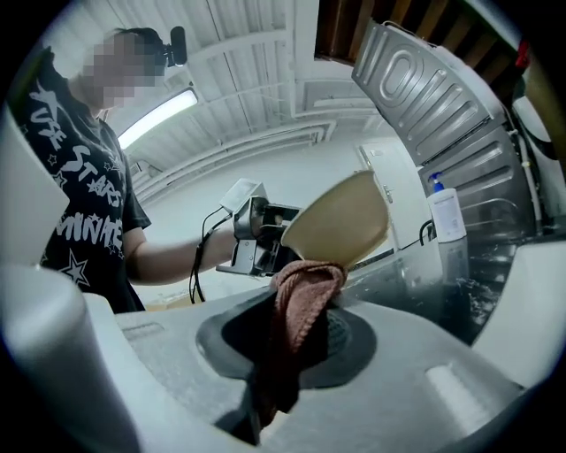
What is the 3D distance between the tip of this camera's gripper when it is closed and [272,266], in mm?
102

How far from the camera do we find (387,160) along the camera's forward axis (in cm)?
209.2

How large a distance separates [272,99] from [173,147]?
1731 mm

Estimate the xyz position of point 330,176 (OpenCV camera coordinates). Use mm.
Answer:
(743, -777, 2099)

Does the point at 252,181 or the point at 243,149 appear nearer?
the point at 252,181

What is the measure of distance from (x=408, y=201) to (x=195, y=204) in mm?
3920

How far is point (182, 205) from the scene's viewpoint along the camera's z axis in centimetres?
215.8

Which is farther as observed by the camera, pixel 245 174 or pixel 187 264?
pixel 245 174

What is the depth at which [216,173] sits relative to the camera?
220.6 cm

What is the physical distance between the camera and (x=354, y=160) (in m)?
2.129

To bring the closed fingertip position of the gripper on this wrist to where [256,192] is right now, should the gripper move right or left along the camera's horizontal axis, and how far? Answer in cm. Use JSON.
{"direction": "left", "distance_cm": 3.9}

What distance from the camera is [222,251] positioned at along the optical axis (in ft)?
0.698

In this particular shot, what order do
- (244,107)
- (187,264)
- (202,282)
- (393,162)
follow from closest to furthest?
(187,264), (244,107), (202,282), (393,162)

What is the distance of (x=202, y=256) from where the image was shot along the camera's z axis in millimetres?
201

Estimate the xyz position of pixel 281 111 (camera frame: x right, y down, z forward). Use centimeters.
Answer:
(-6.3, -174.7, 174.5)

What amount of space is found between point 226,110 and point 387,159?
291.2 cm

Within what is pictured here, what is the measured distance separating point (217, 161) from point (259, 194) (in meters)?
2.465

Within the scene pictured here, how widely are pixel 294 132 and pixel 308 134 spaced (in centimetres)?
32.8

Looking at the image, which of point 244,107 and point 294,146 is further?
point 294,146

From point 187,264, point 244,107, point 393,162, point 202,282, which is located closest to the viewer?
point 187,264

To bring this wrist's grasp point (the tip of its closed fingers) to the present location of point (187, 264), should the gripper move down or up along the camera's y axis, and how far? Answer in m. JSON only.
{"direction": "down", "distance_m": 0.022}

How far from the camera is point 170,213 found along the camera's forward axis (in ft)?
7.071

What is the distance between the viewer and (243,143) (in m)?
1.893

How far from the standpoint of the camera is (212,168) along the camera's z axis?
6.974ft

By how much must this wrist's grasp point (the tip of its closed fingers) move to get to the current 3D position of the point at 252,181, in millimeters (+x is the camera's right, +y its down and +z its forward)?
(-49, -123, 111)

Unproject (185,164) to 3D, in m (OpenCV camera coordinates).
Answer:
(-1.678, -0.988, 1.824)

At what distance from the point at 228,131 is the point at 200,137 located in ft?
1.543
